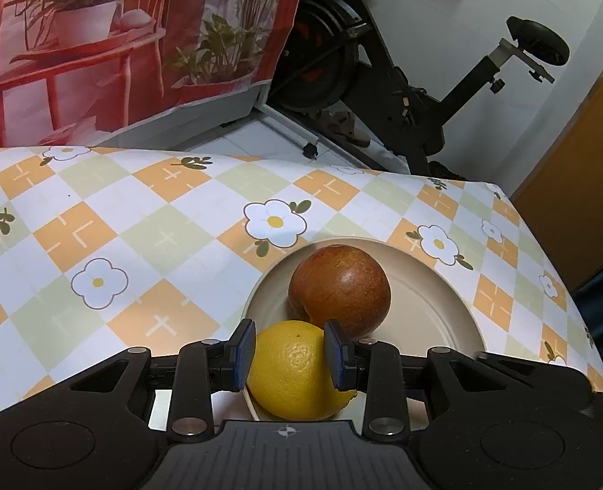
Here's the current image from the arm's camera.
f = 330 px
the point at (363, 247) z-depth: 27.2 centimeters
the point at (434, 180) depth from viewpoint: 45.5 centimeters
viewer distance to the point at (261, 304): 21.5 centimeters
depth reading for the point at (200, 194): 28.9 centimeters
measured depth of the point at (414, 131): 104.9 centimeters
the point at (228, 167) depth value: 32.6 centimeters
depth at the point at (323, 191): 34.4 centimeters
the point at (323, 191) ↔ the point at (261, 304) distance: 16.7 centimeters
